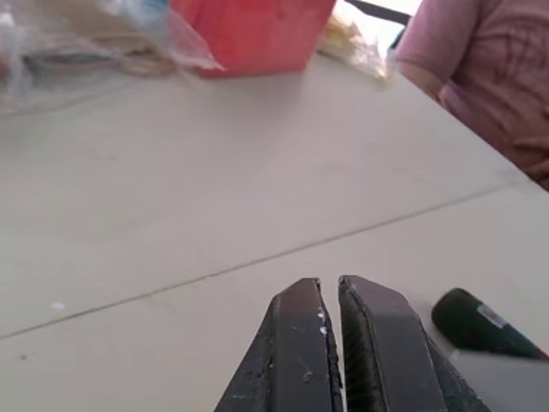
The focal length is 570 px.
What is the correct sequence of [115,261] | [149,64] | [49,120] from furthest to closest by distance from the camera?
1. [149,64]
2. [49,120]
3. [115,261]

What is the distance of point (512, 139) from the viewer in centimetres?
98.1

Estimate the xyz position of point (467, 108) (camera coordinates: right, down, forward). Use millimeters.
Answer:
(341, -171, 1020)

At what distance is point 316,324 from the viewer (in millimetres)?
76

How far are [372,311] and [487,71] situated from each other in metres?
0.997

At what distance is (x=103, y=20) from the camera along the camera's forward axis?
1.531 feet

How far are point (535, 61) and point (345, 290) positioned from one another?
0.989 m

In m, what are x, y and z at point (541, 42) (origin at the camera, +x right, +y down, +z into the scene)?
(0.433, -0.265, 0.942)

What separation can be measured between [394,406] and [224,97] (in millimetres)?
490

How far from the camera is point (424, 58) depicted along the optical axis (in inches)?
39.08

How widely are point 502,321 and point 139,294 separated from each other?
0.230m

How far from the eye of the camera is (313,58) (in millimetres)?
709

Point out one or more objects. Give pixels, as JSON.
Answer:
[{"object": "reddish band", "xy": [484, 326]}]

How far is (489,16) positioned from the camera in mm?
967

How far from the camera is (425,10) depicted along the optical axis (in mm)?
1019

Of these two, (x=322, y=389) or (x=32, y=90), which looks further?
(x=32, y=90)

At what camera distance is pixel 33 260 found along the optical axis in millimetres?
295

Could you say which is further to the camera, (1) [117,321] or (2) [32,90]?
(2) [32,90]
